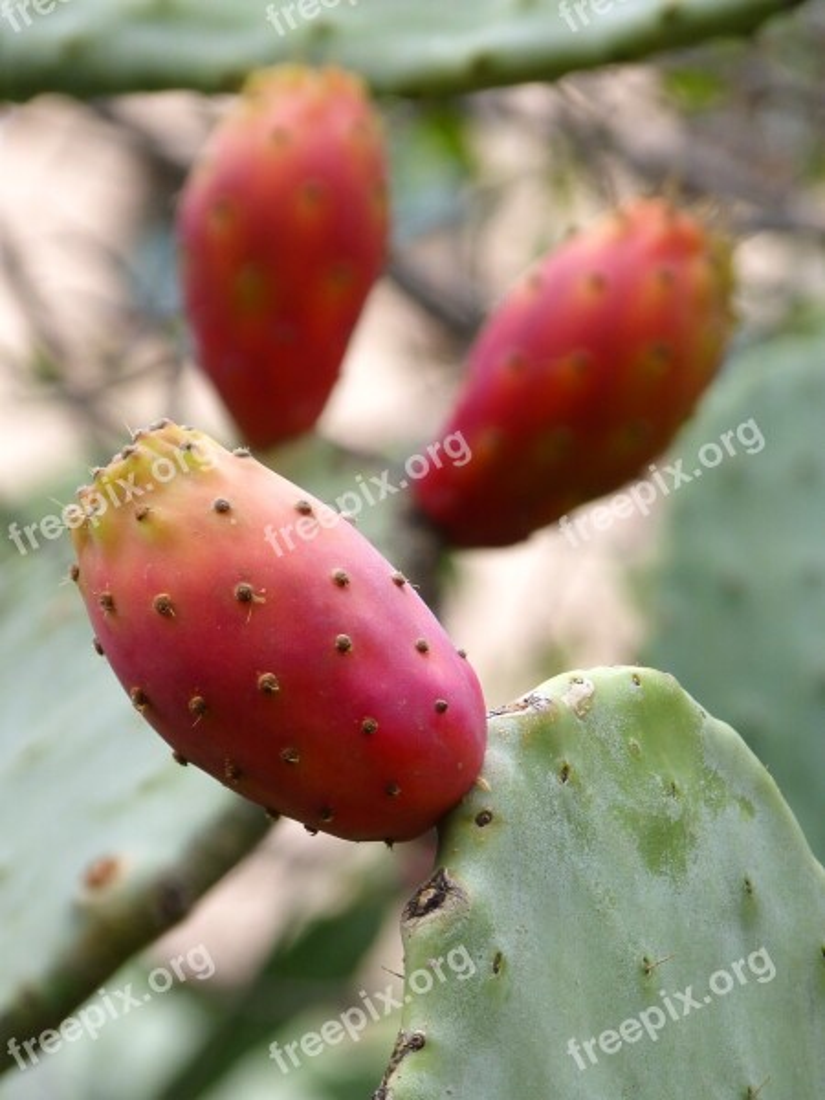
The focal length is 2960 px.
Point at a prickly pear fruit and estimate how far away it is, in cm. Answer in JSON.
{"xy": [274, 638], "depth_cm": 43.2}
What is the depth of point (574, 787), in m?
0.458
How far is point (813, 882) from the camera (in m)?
0.497
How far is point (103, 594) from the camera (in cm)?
43.1
